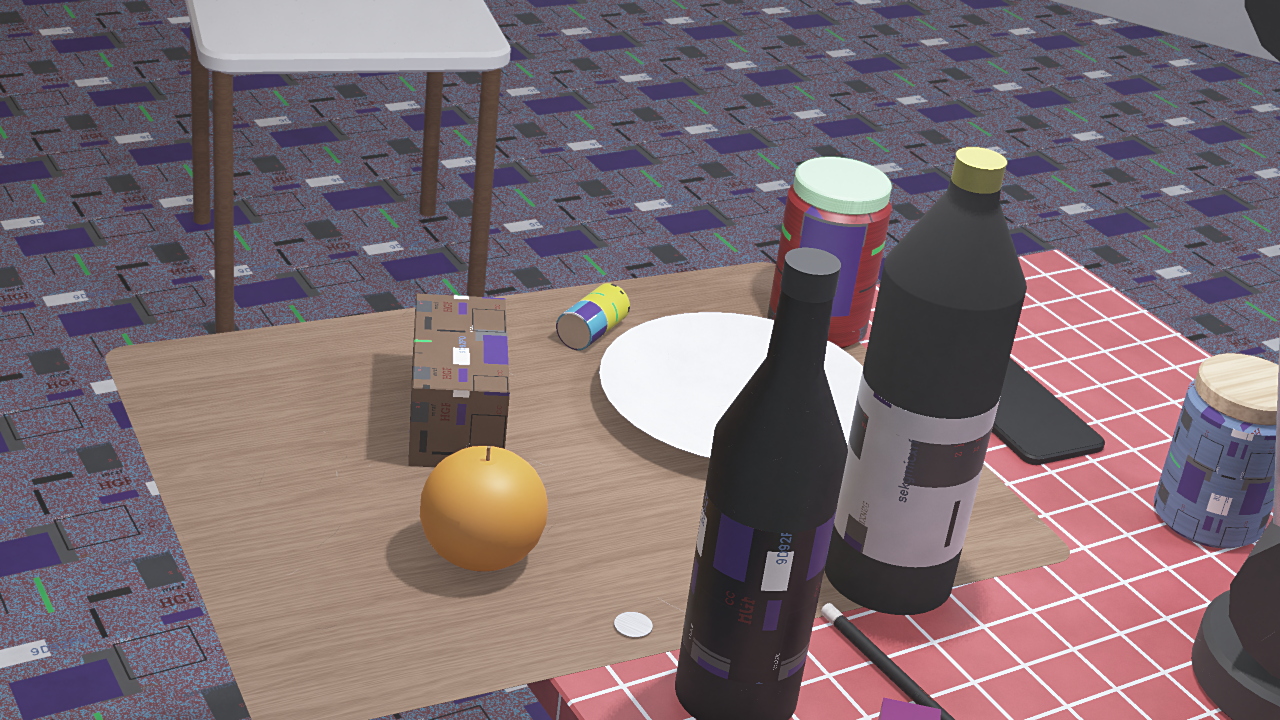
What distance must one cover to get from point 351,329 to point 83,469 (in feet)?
3.712

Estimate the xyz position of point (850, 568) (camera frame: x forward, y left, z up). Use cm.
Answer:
(121.1, -13.8, -13.7)

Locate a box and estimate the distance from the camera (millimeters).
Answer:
(458,376), 1279 millimeters

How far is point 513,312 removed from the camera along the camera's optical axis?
1.496 meters

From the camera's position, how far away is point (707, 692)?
1.090m

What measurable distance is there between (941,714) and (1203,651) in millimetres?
188

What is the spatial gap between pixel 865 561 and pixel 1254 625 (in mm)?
242

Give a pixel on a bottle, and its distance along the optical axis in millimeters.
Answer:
(928, 397), 1126 millimeters

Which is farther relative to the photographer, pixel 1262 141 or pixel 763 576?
pixel 1262 141

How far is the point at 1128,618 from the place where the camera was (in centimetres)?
123.7

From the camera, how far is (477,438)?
4.225 ft

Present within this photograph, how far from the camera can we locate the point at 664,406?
1392mm

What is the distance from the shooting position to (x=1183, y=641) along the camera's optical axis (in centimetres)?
122.2

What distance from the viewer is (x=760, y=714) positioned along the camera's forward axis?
1.092 metres

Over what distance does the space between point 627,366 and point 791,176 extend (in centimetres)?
210.2

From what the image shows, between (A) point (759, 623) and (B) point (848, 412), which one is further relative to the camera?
(B) point (848, 412)

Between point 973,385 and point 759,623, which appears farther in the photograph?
point 973,385

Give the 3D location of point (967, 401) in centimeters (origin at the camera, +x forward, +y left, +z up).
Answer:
(112.9, -20.1, -2.5)

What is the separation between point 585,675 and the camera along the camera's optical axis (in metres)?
1.128
